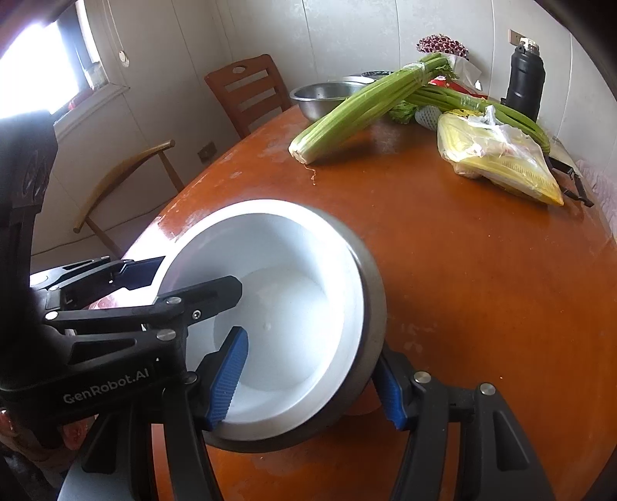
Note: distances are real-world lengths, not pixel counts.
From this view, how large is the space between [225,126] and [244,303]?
1274 millimetres

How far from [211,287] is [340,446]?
0.440ft

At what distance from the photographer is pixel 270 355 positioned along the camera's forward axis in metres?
0.124

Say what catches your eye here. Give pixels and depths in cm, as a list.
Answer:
- white bowl (285, 308): 13.3 cm

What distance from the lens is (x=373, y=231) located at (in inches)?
8.91

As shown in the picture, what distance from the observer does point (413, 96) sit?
1.007 feet

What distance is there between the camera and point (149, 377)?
0.199ft

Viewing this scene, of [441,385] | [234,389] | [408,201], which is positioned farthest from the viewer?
[408,201]

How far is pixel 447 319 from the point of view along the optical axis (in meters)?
0.165

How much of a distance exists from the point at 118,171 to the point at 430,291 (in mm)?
997

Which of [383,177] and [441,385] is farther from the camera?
[383,177]

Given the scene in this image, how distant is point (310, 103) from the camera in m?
0.340

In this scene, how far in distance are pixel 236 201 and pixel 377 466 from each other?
1.038 ft

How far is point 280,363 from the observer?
0.392 feet

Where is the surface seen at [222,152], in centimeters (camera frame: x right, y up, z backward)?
(-45.7, 63.8, -112.2)

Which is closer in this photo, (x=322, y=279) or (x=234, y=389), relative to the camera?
(x=234, y=389)

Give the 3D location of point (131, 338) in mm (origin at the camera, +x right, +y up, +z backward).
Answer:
(-59, -23, -62)

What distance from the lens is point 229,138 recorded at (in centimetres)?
112.0
